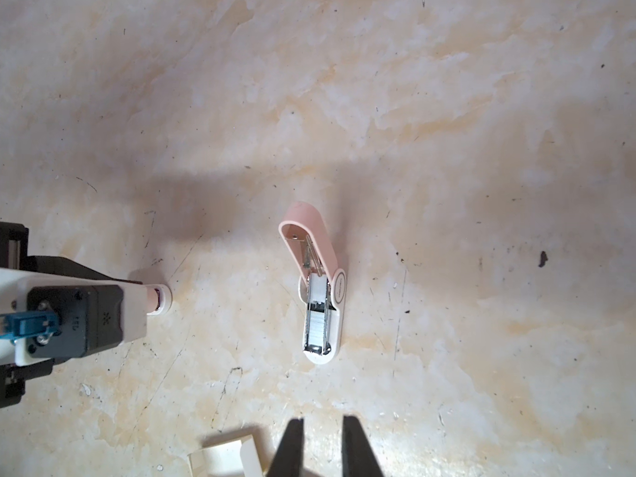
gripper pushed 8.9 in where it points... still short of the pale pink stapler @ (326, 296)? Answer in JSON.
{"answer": false}
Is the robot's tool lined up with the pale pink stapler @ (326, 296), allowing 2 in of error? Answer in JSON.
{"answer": true}
